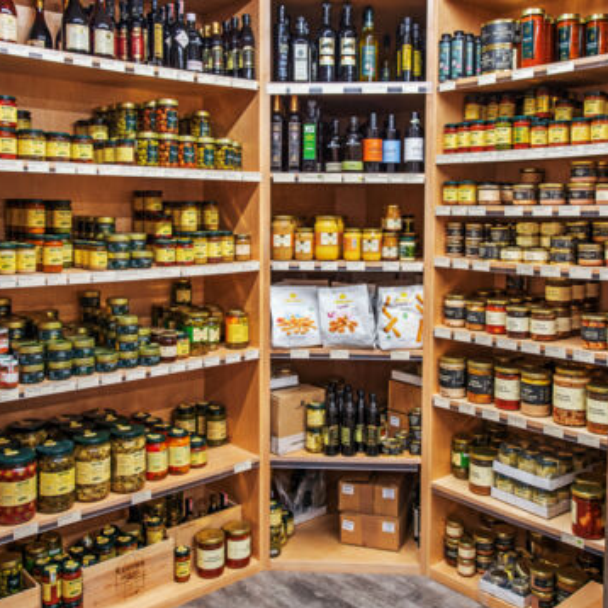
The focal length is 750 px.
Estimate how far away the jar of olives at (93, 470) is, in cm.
321.3
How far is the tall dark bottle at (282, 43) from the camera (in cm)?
367.8
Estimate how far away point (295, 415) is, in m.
3.885
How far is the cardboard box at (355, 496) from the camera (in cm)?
396.3
